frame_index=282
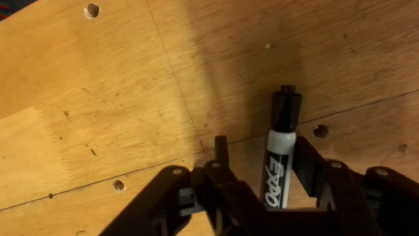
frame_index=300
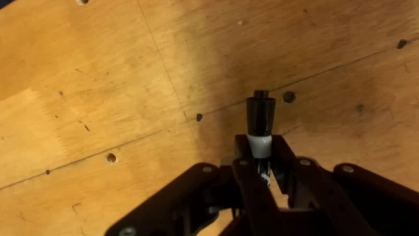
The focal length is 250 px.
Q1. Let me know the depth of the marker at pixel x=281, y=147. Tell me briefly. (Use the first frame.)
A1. About 15.2 centimetres.

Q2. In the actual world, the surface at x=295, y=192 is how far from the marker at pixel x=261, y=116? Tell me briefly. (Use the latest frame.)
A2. Around 4.8 centimetres, point to point.

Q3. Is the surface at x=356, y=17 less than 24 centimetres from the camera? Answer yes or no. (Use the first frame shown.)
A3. Yes

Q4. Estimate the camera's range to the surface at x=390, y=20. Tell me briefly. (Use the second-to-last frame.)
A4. It's about 14.2 centimetres away.

